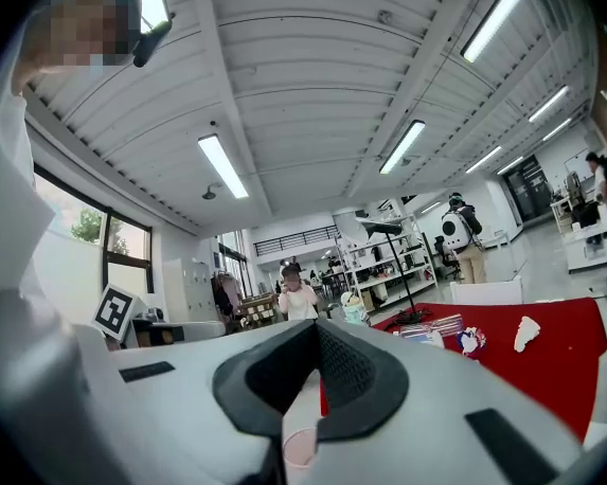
Could you check if point [212, 306] is closer to the camera than 500 centimetres? Answer yes or no.
=> yes
Which object lies further away from the lens, point [235, 286] or point [356, 155]?
=> point [235, 286]
Given point [287, 203] and point [267, 151], return the one closer to the camera.
=> point [267, 151]
